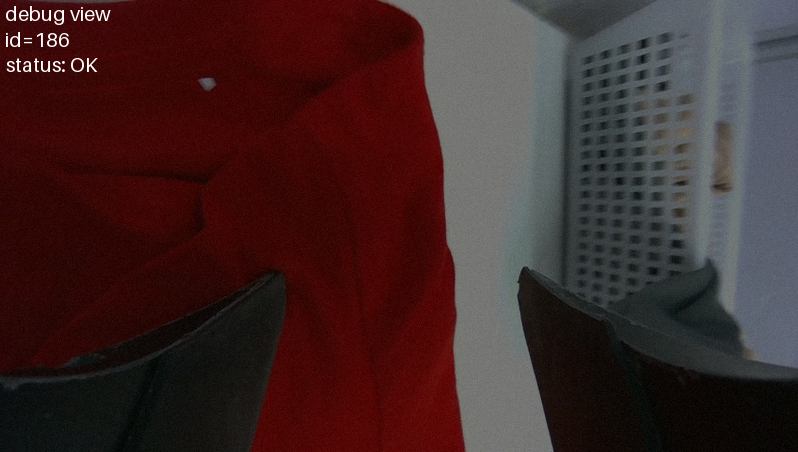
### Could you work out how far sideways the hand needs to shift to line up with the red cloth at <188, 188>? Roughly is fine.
0.06 meters to the left.

